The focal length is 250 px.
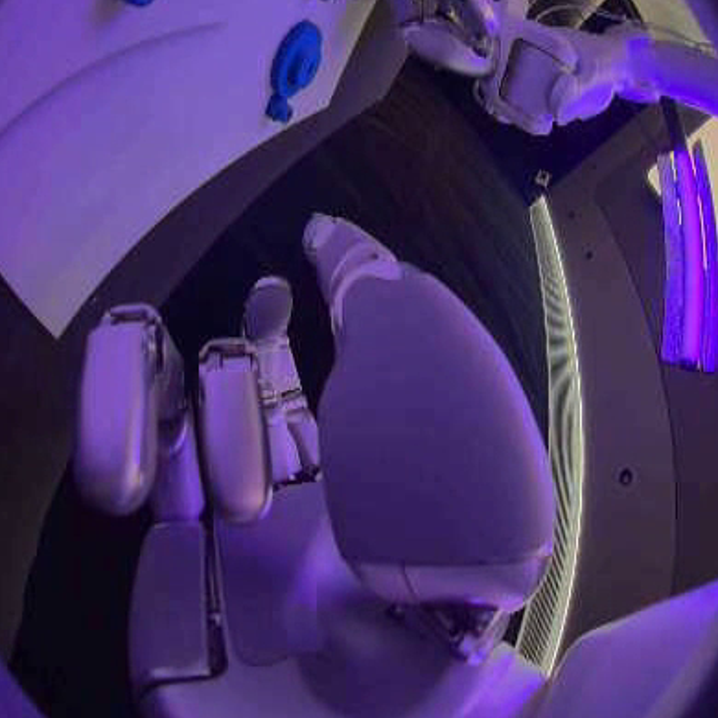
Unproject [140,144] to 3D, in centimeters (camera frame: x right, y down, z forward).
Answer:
(-11.9, -9.3, 8.1)

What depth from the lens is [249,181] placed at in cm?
25.1

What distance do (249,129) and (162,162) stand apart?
0.10m

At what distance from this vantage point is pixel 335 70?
23.6 cm

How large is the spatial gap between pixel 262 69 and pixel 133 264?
0.527 ft

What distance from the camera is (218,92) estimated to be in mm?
109

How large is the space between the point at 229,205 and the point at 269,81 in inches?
5.11

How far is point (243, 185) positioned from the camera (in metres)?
0.24

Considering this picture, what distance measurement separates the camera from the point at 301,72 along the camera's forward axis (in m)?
0.15

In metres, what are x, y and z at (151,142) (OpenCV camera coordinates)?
(-0.117, -0.098, 0.088)

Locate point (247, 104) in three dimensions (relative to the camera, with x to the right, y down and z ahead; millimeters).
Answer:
(-88, -164, 144)

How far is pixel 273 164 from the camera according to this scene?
11.09 inches

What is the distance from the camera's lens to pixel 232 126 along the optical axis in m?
0.15

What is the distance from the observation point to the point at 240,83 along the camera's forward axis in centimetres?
12.0

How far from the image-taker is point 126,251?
0.380 feet
